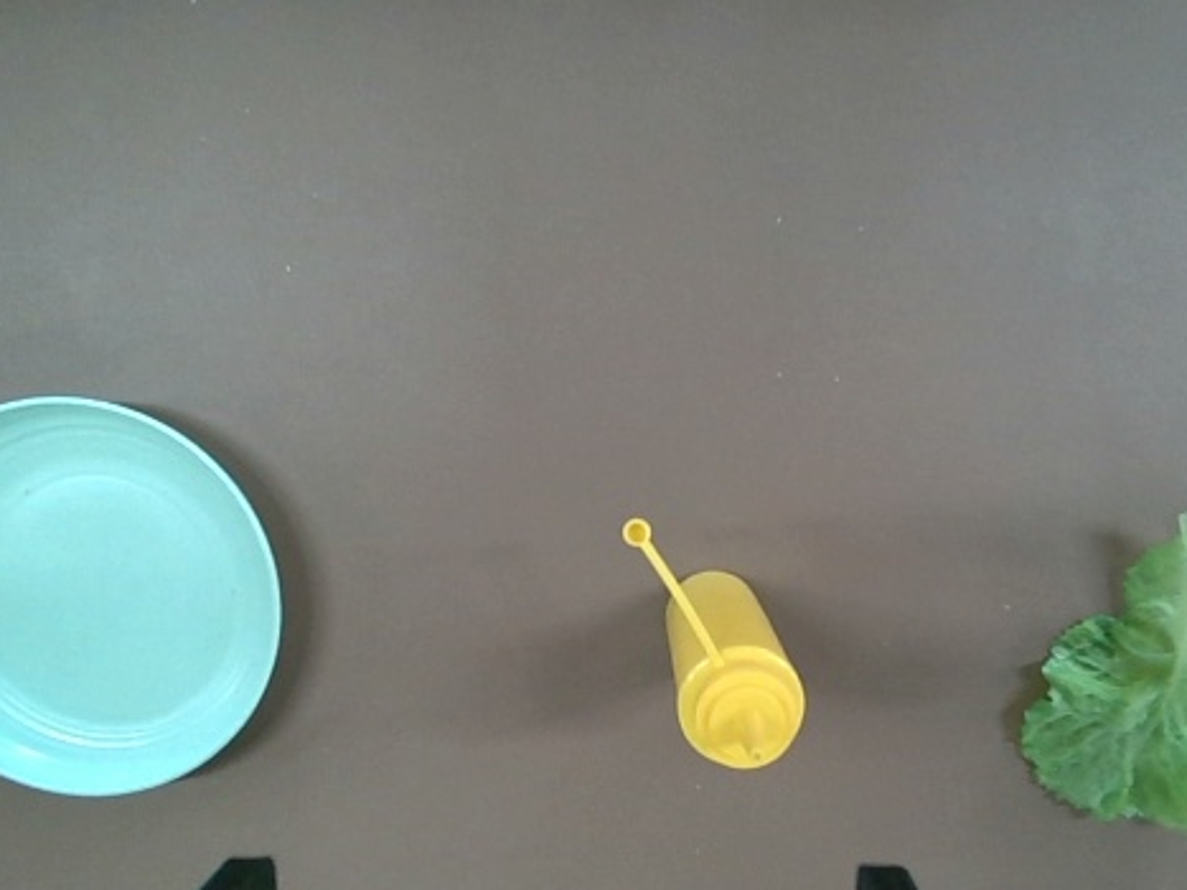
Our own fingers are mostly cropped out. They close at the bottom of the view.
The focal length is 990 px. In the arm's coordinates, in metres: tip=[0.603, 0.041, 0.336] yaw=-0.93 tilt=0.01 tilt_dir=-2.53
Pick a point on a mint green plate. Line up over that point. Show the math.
Mint green plate: pixel (72, 581)
Going straight down, the gripper lands at: (614, 560)
Offset right in the picture ~ -0.274 m
Offset up in the picture ~ -0.005 m
Picture right, in the arm's axes = (cos(yaw), sin(yaw)) = (cos(-0.93), sin(-0.93)) = (0.598, -0.802)
Picture up, in the arm's axes = (-sin(yaw), cos(yaw)) = (0.802, 0.598)
Move = offset right * picture right + offset up * picture up = -0.274 * (0.598, -0.802) + (-0.005) * (0.802, 0.598) = (-0.168, 0.217) m
Goal = tip + move = (0.603, 0.041) + (-0.168, 0.217) = (0.435, 0.258) m
Length of the move = sqrt((-0.168)**2 + 0.217**2) = 0.274 m
Lined up before the move (within 0.02 m)? 0.274 >= 0.02, so no
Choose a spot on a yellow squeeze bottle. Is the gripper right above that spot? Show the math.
Yellow squeeze bottle: pixel (740, 690)
Going straight down, the gripper lands at: (614, 560)
Offset right in the picture ~ 0.048 m
Offset up in the picture ~ -0.024 m
Picture right, in the arm's axes = (cos(yaw), sin(yaw)) = (cos(-0.93), sin(-0.93)) = (0.598, -0.802)
Picture up, in the arm's axes = (-sin(yaw), cos(yaw)) = (0.802, 0.598)
Move = offset right * picture right + offset up * picture up = 0.048 * (0.598, -0.802) + (-0.024) * (0.802, 0.598) = (0.009, -0.053) m
Goal = tip + move = (0.603, 0.041) + (0.009, -0.053) = (0.612, -0.012) m
Length of the move = sqrt(0.009**2 + (-0.053)**2) = 0.054 m
Lined up (within 0.02 m)? 0.054 >= 0.02, so no
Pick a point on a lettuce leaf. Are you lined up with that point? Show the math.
Lettuce leaf: pixel (1147, 687)
Going straight down, the gripper lands at: (614, 560)
Offset right in the picture ~ 0.268 m
Offset up in the picture ~ -0.067 m
Picture right, in the arm's axes = (cos(yaw), sin(yaw)) = (cos(-0.93), sin(-0.93)) = (0.598, -0.802)
Picture up, in the arm's axes = (-sin(yaw), cos(yaw)) = (0.802, 0.598)
Move = offset right * picture right + offset up * picture up = 0.268 * (0.598, -0.802) + (-0.067) * (0.802, 0.598) = (0.107, -0.255) m
Goal = tip + move = (0.603, 0.041) + (0.107, -0.255) = (0.710, -0.214) m
Length of the move = sqrt(0.107**2 + (-0.255)**2) = 0.277 m
Lined up (within 0.02 m)? 0.277 >= 0.02, so no
